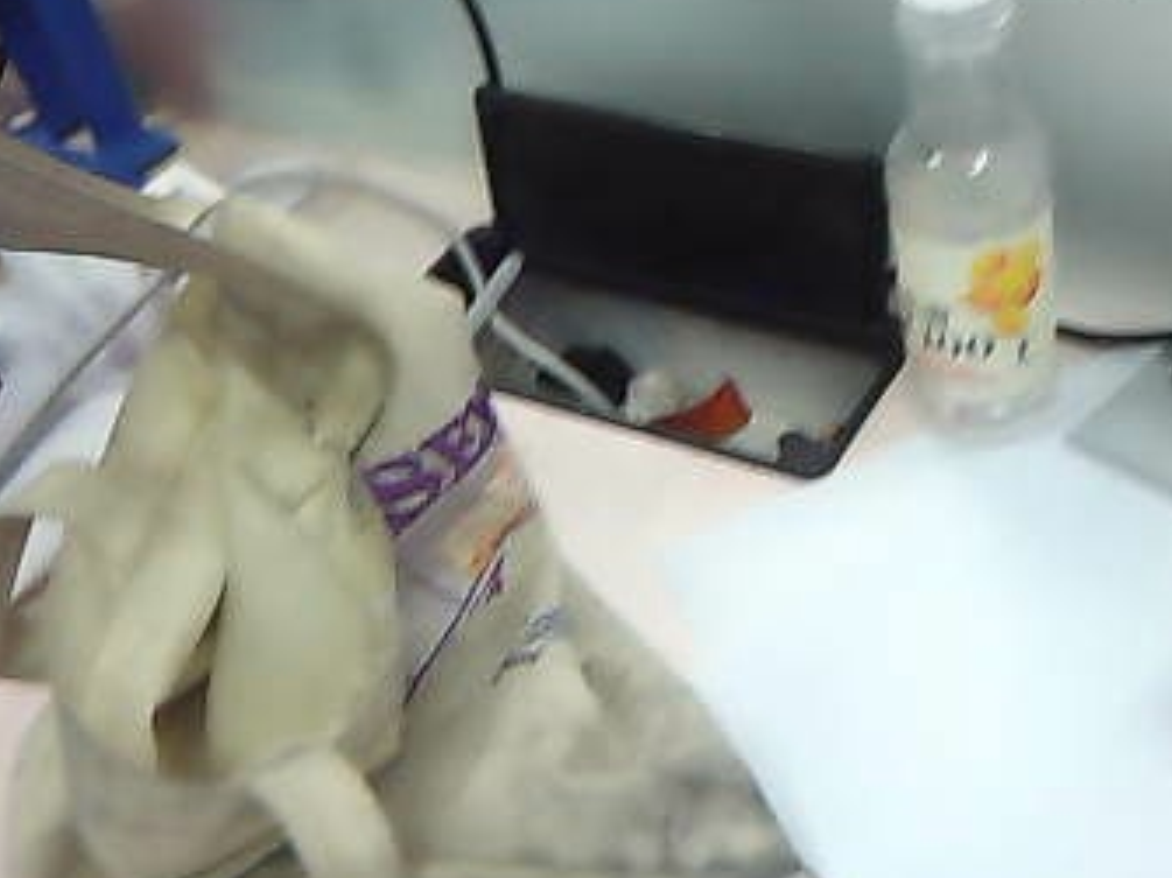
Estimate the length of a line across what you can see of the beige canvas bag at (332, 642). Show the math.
Physical size: about 21.2 cm
Edge pixels: (11, 840), (539, 516)
Size in the image = sqrt((539 - 11)^2 + (840 - 516)^2) = 619 px
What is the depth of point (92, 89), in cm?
95.1
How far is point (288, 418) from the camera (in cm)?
47.3
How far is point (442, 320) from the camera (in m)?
0.490
